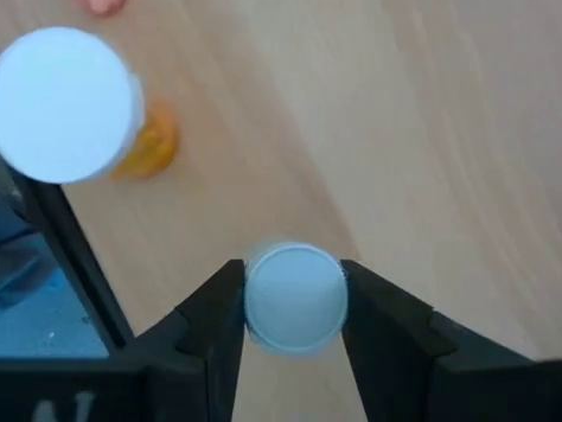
Operator: How wide must the gripper open to fit around the white cap at (64, 100)? Round it.
Robot: 5 cm
Operator: How far does the camera sit from the white cap at (64, 100)? Round it.
Robot: 11 cm
